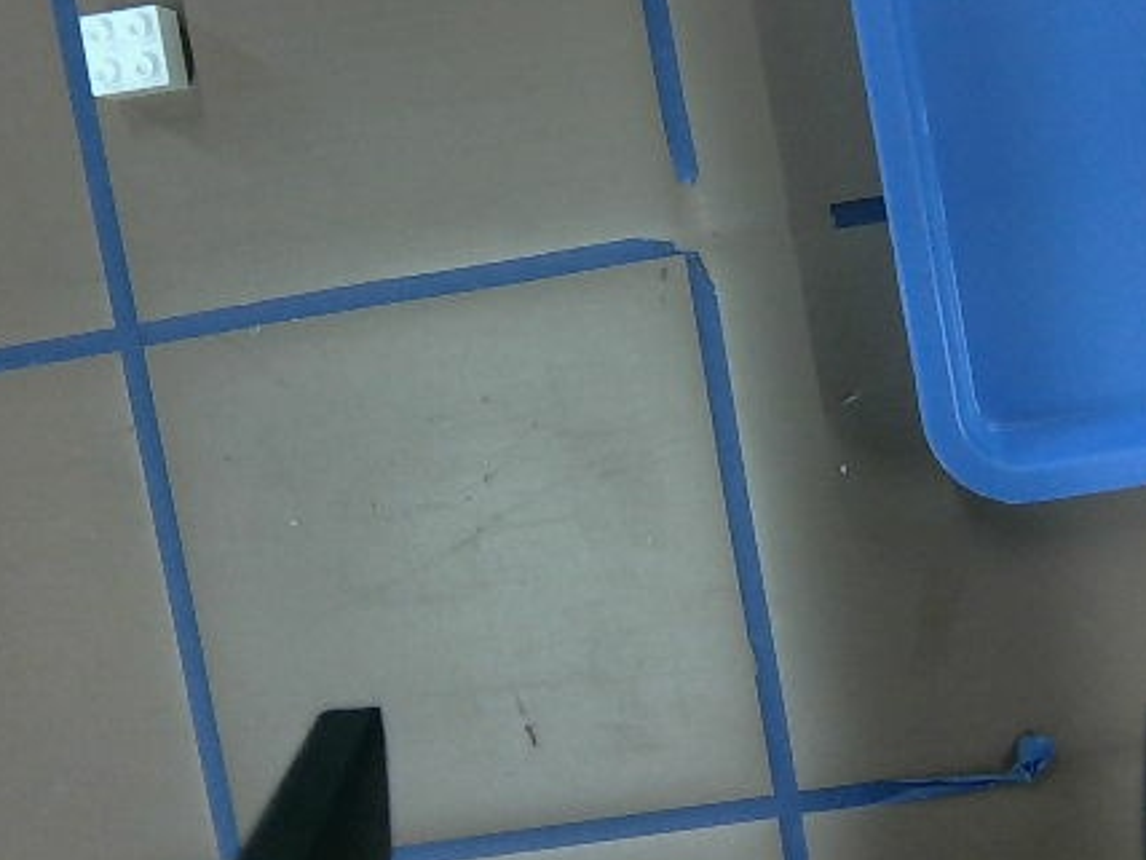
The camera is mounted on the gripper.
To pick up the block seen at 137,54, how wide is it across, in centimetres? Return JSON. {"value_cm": 3.7}
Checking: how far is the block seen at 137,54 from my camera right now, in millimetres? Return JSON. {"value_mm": 498}
